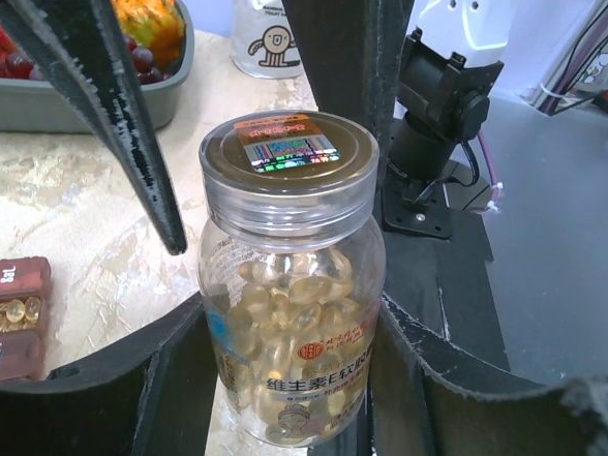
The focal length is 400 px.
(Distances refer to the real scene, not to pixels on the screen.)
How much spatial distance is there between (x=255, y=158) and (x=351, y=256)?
0.105 ft

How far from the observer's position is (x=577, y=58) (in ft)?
1.940

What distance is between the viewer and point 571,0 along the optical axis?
0.551 meters

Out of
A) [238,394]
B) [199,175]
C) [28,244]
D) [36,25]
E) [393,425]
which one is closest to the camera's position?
[36,25]

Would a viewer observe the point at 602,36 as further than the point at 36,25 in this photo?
Yes

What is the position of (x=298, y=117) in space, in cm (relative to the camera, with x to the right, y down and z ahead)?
(-0.1, -2.7, 9.7)

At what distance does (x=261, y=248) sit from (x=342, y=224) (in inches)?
0.70

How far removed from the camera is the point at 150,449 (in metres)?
0.078

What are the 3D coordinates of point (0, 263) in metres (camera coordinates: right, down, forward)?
(-0.198, 0.023, 0.267)

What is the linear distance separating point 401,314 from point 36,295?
9.92 inches

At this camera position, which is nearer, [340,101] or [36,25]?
[36,25]

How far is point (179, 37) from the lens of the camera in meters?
0.449

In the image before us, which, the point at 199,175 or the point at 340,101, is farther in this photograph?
the point at 199,175

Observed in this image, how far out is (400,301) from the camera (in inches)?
13.15

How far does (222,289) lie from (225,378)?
0.123 feet

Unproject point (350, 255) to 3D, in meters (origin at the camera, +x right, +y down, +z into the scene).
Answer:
(0.011, 0.007, 0.094)

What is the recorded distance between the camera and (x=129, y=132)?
80 millimetres

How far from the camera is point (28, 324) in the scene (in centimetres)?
25.0

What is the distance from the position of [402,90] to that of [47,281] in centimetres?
32.6

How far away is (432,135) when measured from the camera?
15.37 inches

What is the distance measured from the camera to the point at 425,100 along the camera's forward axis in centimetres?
35.2

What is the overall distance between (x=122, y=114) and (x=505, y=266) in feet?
1.265

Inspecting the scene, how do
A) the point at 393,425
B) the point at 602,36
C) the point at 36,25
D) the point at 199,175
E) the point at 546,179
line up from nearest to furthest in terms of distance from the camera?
the point at 36,25, the point at 393,425, the point at 199,175, the point at 546,179, the point at 602,36
